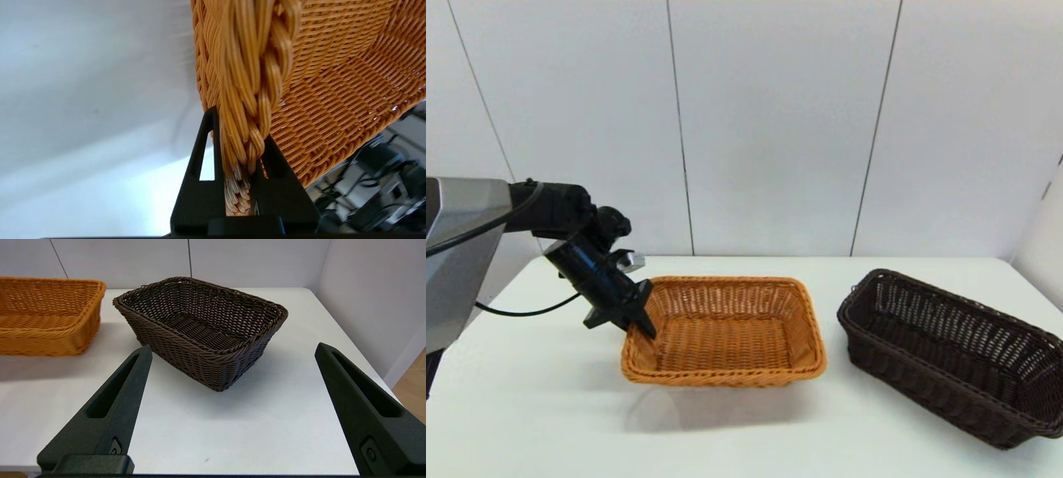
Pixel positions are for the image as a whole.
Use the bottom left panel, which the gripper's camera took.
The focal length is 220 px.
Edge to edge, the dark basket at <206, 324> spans 195 mm.
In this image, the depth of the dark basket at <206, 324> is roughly 511 mm.
